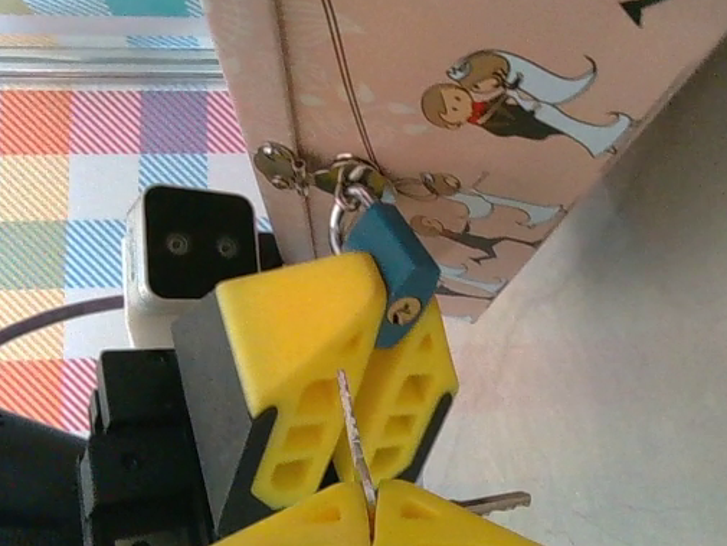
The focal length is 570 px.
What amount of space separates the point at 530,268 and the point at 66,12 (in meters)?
0.631

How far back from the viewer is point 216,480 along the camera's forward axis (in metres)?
0.129

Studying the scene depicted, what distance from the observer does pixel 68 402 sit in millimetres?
673

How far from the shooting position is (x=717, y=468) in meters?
0.171

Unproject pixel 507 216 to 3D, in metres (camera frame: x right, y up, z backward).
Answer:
(0.038, 0.015, -0.149)

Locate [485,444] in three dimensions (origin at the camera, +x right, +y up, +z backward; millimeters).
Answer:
(87, -122, -398)

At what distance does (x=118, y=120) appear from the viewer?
0.744 meters

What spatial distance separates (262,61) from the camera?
0.111 m

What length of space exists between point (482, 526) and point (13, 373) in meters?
0.749

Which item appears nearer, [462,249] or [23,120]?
[462,249]

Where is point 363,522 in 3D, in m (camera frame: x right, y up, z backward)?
(0.000, -0.034, -0.075)

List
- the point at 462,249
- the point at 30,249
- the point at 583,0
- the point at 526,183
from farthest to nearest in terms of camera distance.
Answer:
the point at 30,249, the point at 462,249, the point at 526,183, the point at 583,0

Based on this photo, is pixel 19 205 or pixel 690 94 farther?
pixel 19 205

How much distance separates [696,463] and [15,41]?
2.727 feet

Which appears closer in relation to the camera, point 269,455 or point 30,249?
point 269,455

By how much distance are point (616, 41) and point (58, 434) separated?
22.7 cm

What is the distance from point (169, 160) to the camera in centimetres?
74.1

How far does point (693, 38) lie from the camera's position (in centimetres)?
8.5

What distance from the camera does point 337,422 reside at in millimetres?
129

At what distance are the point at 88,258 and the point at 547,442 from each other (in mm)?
615

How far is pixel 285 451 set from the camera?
12.3cm

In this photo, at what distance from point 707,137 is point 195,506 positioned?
0.618ft

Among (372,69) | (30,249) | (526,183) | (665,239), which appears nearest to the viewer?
(372,69)
